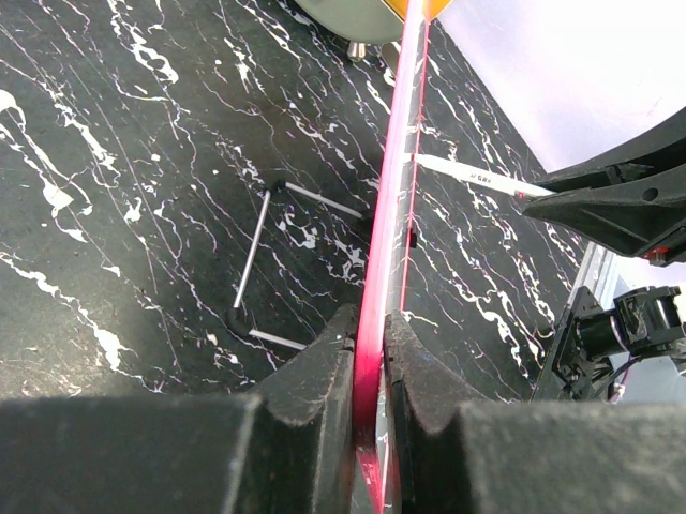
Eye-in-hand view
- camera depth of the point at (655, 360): 30 in
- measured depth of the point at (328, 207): 18 in
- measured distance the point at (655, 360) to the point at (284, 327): 28 in
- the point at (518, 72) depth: 30 in
